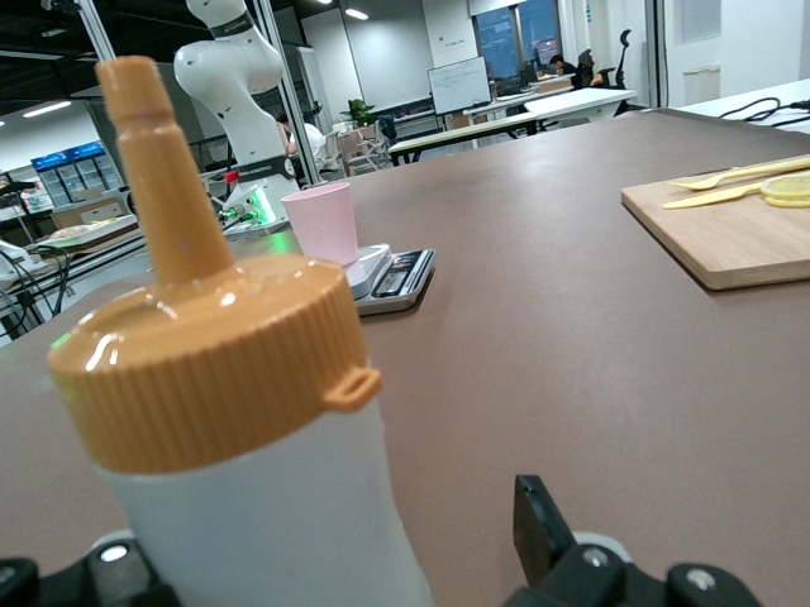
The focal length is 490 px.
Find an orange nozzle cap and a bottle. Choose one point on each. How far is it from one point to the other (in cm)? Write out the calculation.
Orange nozzle cap: pixel (209, 342), depth ≈ 7.7 cm
Bottle: pixel (265, 506), depth ≈ 8.6 cm
Gap across the image ≈ 3.0 cm
Depth gap = 8.6 - 7.7 = 0.9 cm
Distance = √(gap across the image² + depth gap²) = √(3.0² + 0.9²) = 3.1 cm
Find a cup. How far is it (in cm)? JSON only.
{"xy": [323, 221], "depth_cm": 50.9}
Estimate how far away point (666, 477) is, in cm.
22.2
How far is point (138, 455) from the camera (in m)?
0.079
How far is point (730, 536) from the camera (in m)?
0.189
